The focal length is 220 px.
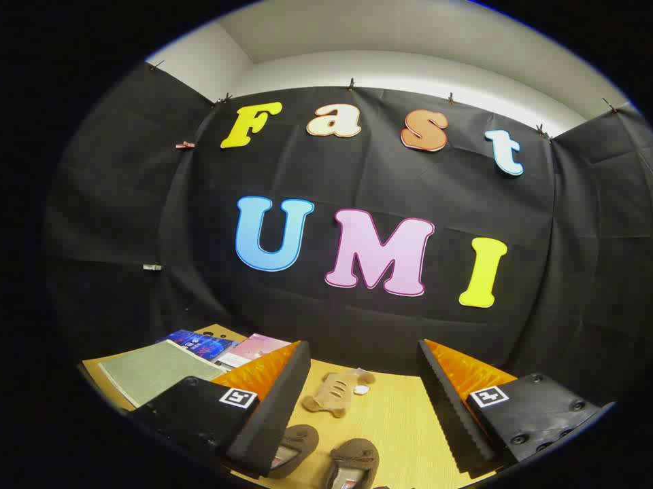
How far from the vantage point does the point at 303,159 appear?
911 millimetres

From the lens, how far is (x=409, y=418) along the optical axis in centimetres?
37.0

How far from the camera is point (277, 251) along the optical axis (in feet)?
2.91

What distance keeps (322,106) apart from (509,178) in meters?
0.97

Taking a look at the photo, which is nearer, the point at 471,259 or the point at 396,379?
the point at 396,379

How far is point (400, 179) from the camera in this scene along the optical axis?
79.2 cm

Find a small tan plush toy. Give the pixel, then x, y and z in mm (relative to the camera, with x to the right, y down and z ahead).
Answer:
(335, 394), at (-1, 431, 440)

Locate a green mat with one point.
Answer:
[151,370]

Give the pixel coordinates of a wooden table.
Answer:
[395, 421]

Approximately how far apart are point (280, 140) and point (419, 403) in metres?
1.31

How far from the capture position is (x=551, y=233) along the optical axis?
1.922ft

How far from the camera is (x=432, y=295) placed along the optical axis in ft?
2.37

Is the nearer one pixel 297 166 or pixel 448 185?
pixel 448 185

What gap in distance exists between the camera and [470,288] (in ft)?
2.26

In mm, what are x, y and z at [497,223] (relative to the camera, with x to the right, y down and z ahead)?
(653, -102, 676)

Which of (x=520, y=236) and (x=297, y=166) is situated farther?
(x=297, y=166)

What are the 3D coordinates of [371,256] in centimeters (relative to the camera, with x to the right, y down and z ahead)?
(16.2, 4.9, 79.0)

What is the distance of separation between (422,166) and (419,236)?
1.079ft

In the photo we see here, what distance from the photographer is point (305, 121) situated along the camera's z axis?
94.5 centimetres

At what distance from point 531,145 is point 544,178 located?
207 millimetres
